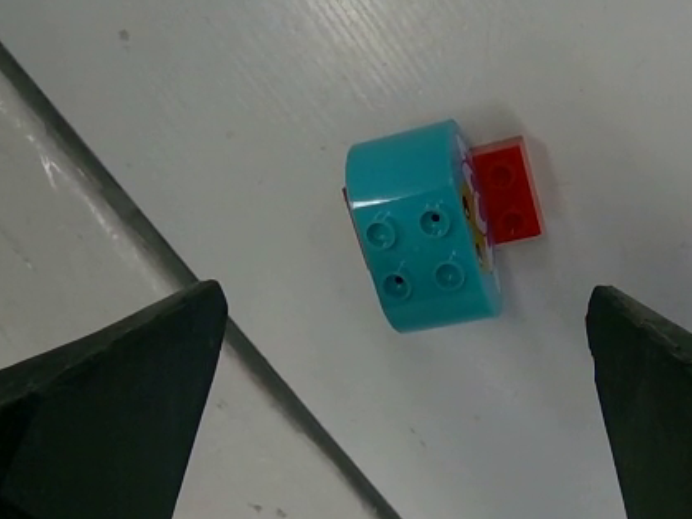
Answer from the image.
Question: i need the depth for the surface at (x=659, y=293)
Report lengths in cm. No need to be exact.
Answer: 22 centimeters

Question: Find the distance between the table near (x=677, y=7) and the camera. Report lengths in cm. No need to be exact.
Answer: 19 centimeters

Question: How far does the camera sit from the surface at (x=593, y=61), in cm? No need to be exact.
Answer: 20 centimeters

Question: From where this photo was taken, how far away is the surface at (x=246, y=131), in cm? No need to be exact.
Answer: 25 centimeters

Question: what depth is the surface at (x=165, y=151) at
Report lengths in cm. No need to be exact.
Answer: 27 centimeters

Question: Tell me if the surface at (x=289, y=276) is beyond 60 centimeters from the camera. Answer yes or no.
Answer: No

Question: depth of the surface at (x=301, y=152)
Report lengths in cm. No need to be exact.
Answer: 25 centimeters

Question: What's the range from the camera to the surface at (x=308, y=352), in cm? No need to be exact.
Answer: 28 centimeters

